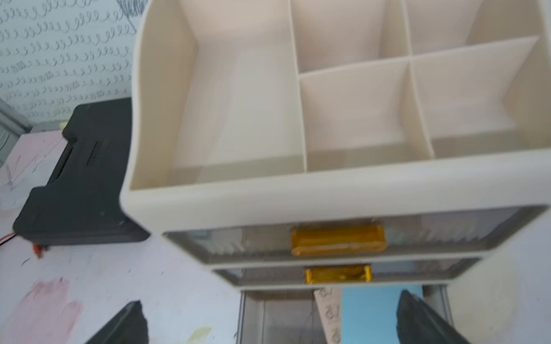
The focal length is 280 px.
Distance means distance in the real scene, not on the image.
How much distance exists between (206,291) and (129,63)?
0.38m

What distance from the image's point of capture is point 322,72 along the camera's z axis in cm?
13.8

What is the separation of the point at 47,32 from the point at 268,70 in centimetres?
46.9

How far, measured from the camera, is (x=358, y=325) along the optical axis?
286 millimetres

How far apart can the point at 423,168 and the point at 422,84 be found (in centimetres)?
5.7

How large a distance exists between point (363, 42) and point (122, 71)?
1.566 feet

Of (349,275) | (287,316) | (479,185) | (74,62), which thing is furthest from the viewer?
(74,62)

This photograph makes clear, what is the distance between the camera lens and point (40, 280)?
0.41 metres

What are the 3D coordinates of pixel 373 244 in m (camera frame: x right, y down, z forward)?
(0.049, 0.033, 0.145)

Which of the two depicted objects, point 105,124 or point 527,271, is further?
point 105,124

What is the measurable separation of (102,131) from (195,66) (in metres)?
0.33

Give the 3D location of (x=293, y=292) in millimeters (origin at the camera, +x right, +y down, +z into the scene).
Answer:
(21, 131, 343)

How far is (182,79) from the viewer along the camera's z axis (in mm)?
189

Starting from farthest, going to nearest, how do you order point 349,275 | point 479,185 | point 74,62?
point 74,62
point 349,275
point 479,185

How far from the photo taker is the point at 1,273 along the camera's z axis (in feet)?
1.42

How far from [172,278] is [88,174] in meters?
0.19

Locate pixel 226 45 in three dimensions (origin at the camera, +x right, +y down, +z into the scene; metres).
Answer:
(-0.038, -0.090, 0.210)

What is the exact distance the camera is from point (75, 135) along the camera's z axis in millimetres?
462

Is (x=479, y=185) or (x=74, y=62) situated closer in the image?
(x=479, y=185)

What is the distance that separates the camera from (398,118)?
15.8 cm

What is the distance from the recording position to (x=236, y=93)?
0.612 ft

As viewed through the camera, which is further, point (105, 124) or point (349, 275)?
point (105, 124)

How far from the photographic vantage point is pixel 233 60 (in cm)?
20.1
